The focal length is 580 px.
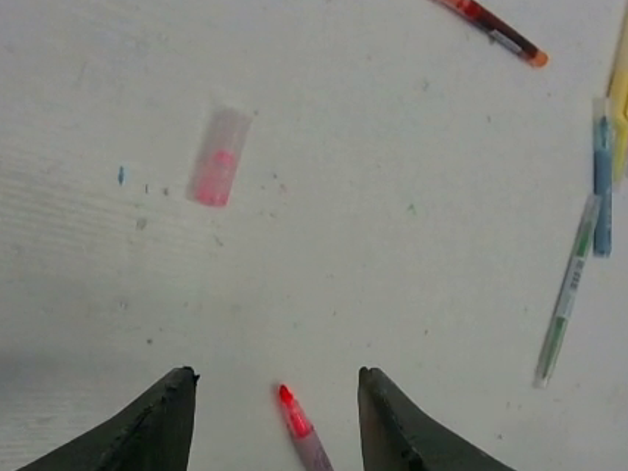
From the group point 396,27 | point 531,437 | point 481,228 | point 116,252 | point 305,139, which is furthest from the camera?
point 531,437

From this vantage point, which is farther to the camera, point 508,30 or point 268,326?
point 508,30

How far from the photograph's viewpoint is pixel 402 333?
30.9 cm

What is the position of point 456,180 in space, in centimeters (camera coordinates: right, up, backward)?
(8.3, 3.2, -33.7)

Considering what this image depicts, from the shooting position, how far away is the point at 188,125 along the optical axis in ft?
0.766

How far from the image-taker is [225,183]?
0.796 feet

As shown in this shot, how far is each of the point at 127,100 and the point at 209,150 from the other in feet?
0.123

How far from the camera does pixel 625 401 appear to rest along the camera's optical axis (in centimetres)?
48.0

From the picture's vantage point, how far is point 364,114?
11.49 inches

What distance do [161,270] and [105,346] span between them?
1.41 inches

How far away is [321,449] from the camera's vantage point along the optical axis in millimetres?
266

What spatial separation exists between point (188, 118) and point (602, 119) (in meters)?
0.341

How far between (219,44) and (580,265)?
306 mm

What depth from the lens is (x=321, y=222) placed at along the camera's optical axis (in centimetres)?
27.4

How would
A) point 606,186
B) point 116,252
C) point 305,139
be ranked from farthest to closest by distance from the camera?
point 606,186 → point 305,139 → point 116,252

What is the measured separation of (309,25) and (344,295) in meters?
0.127

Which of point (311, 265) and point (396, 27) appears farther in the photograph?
point (396, 27)

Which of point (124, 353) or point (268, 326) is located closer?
point (124, 353)

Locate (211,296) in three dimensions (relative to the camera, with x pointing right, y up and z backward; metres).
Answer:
(-0.043, -0.026, -0.238)

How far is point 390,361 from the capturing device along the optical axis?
0.303m

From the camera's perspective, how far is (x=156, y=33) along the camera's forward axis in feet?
0.741

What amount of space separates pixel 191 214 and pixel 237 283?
0.036 metres

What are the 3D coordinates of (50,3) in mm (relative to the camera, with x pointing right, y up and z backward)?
(-90, 79, -202)
